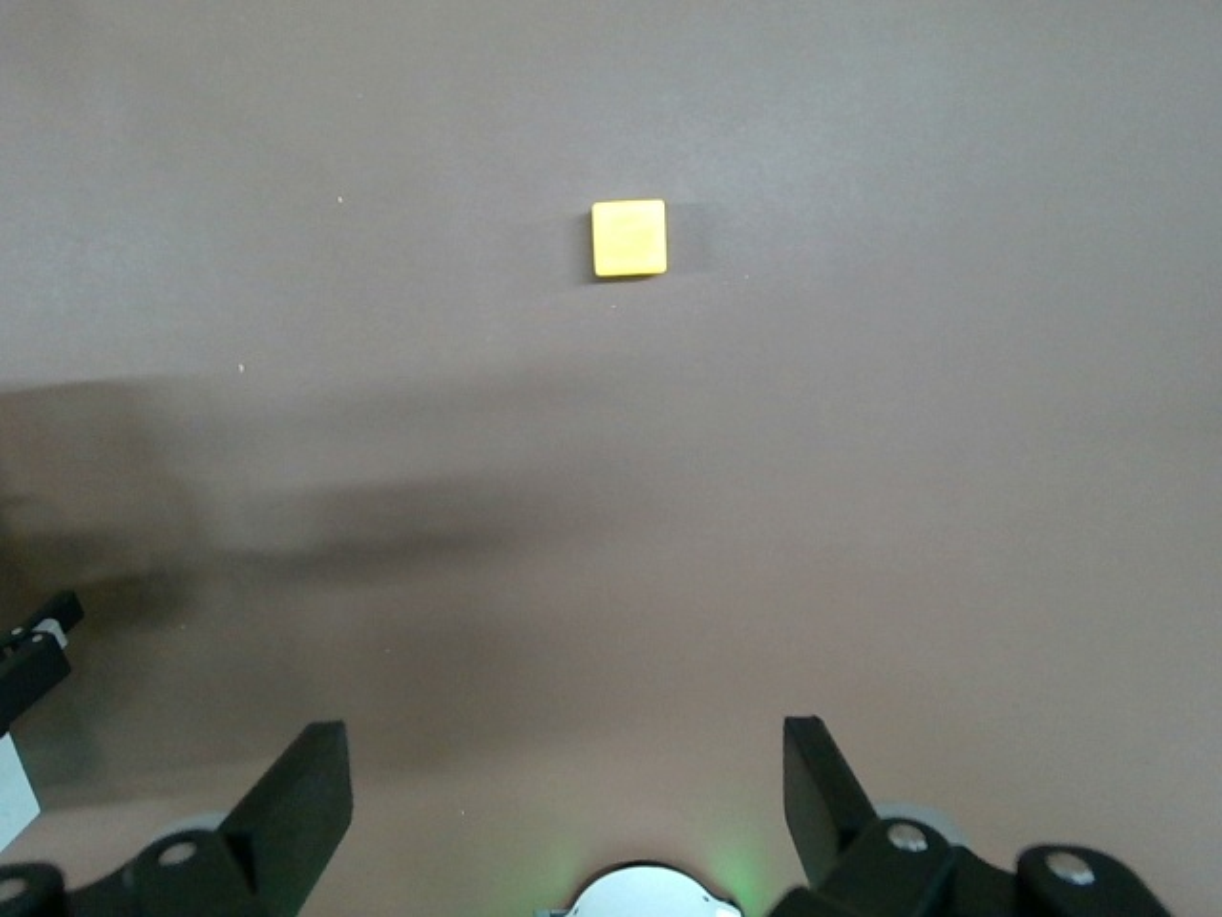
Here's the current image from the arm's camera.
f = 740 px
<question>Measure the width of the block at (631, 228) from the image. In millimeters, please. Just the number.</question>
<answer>51</answer>
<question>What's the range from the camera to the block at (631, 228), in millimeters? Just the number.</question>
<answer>522</answer>
